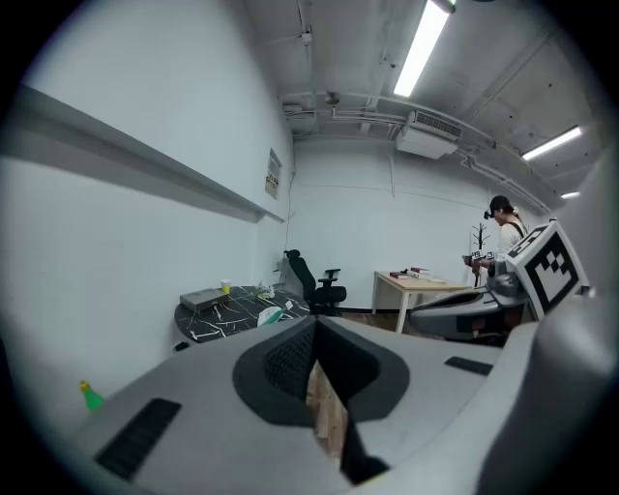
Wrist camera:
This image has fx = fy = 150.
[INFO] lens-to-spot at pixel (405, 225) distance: 2.25 meters.
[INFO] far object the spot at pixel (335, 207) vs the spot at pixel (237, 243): The spot at pixel (335, 207).
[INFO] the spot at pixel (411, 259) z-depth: 2.24 meters.
